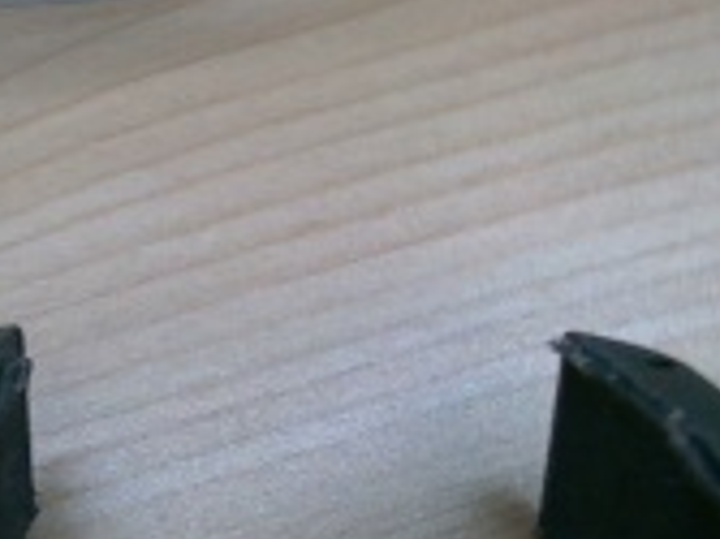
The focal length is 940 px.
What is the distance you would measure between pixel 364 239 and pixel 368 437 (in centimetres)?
3.0

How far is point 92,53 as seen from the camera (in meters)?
0.143

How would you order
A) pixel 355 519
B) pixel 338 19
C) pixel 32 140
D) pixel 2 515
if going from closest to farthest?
pixel 2 515, pixel 355 519, pixel 32 140, pixel 338 19

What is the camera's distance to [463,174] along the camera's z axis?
139mm

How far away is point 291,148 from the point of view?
0.138 meters

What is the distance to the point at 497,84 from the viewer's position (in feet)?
0.495

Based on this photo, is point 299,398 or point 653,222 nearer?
point 299,398

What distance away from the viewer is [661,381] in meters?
0.085

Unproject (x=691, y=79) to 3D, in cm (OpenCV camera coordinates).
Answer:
(5.0, -2.9, 15.7)

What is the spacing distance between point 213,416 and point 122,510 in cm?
1.6

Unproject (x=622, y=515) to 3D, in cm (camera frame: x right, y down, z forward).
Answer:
(2.2, 2.1, 8.2)

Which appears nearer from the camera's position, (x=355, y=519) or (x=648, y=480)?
(x=648, y=480)

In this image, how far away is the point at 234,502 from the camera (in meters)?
0.106

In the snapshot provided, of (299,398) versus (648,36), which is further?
(648,36)

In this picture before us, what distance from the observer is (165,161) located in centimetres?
13.3

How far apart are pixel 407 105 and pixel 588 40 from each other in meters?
0.034

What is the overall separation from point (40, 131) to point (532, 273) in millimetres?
72

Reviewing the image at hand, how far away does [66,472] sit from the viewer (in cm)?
10.4

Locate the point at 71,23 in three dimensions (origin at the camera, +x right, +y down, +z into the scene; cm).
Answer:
(-4.6, -3.9, 14.6)

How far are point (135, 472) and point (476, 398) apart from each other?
0.140ft

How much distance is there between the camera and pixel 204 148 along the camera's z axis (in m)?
0.136

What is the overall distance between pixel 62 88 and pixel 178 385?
5.4cm

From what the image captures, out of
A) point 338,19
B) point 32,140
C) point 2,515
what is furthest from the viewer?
point 338,19
